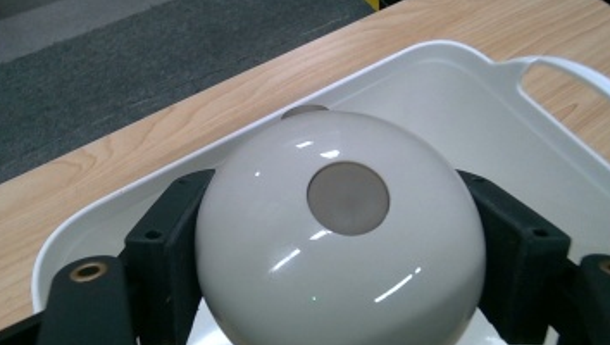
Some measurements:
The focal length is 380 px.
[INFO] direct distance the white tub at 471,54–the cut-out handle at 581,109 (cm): 17.3
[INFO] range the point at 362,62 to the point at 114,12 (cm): 122.8
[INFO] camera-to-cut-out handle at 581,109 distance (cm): 32.4
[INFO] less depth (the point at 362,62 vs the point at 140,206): point at 140,206
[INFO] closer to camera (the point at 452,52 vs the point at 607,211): point at 607,211
